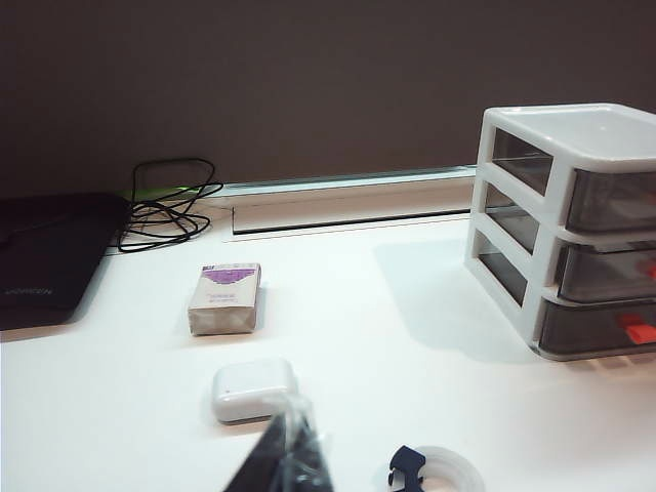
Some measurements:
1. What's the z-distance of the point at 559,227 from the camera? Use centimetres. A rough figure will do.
32 cm.
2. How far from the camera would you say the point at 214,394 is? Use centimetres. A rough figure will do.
31 cm.
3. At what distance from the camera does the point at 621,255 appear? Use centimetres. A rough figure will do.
31 cm.
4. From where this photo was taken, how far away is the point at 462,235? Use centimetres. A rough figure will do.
56 cm.
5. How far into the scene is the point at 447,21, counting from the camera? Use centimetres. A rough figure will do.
61 cm.
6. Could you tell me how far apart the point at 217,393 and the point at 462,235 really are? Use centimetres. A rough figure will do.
36 cm.
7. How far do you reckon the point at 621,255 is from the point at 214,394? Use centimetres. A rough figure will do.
29 cm.
